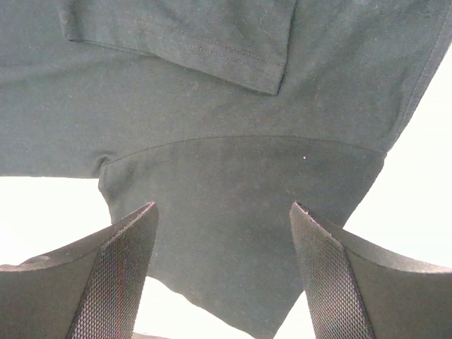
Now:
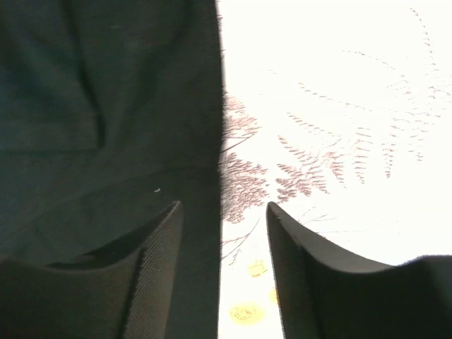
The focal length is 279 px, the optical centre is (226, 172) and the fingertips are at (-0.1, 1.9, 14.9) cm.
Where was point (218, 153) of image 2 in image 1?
[394, 141]
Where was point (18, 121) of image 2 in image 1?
[215, 44]
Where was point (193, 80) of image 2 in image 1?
[404, 58]
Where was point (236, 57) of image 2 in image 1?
out of view
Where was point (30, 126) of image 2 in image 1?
[223, 54]
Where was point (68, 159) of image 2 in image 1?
[236, 96]
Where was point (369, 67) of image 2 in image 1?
out of view
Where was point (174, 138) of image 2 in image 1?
[352, 110]
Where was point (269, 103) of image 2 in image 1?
out of view
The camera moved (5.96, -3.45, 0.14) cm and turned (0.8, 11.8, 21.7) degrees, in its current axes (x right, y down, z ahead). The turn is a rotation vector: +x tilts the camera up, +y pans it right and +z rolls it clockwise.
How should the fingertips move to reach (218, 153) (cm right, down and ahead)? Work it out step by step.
Match in image 1: (394, 141)
Lens distortion: small
Corrected for the turn = (394, 141) rotated by (-0.8, -11.8, -21.7) degrees = (305, 103)
Disparity in x = 305 - 218 = 87 px
Pixels from centre = 305 - 226 = 79 px
Depth = (focal length * move right - pixels from centre * move ahead) / disparity = (279 * 5.96 - 79 * 0.14) / 87 = (1662.84 - 11.06) / 87 = 1651.78 / 87 = 19.0 cm
Right of the camera = (x - centre x) * depth / focal length = (218 - 226) * 19.0 / 279 = -0.5 cm
Down from the camera = (y - centre y) * depth / focal length = (153 - 172) * 19.0 / 279 = -1.3 cm
From the fingertips = (right, down, depth) - fingertips = (-0.5, -1.3, 19.0) - (-0.1, 1.9, 14.9) = (-0.4, -3.2, 4.1) cm
If I closed now, would that point be between the fingertips? no
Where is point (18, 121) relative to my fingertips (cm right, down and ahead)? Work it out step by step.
Match in image 1: (215, 44)
Lens distortion: small
Corrected for the turn = (215, 44) rotated by (-0.8, -11.8, -21.7) degrees = (109, 67)
Disparity in x = 109 - 18 = 91 px
Pixels from centre = 109 - 226 = -117 px
Depth = (focal length * move right - pixels from centre * move ahead) / disparity = (279 * 5.96 - (-117) * 0.14) / 91 = (1662.84 - (-16.38)) / 91 = 1679.22 / 91 = 18.5 cm
Right of the camera ≈ -14.1 cm
Down from the camera ≈ -3.5 cm
From the fingertips = (right, down, depth) - fingertips = (-14.1, -3.5, 18.5) - (-0.1, 1.9, 14.9) = (-14.0, -5.4, 3.6) cm
If I closed now, would that point be between the fingertips? no
